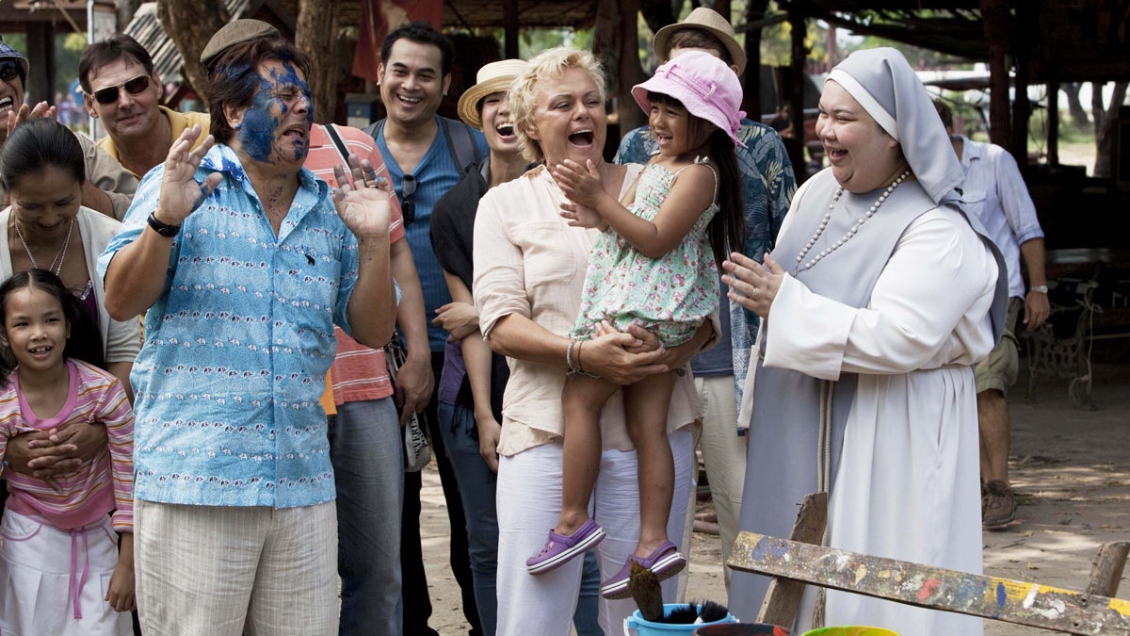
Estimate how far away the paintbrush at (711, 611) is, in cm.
269.7
